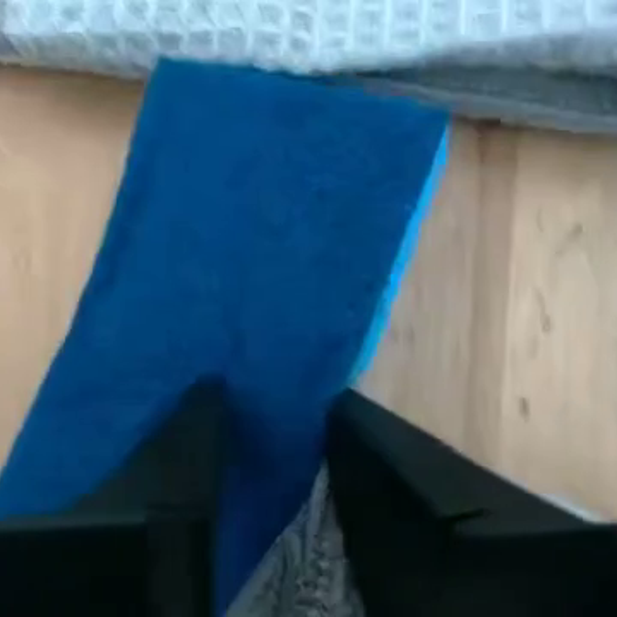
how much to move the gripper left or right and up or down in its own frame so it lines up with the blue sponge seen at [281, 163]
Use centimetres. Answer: 0.1 centimeters to the left, then 4.6 centimeters up.
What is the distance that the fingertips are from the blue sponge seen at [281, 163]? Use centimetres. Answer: 4.6 centimeters.
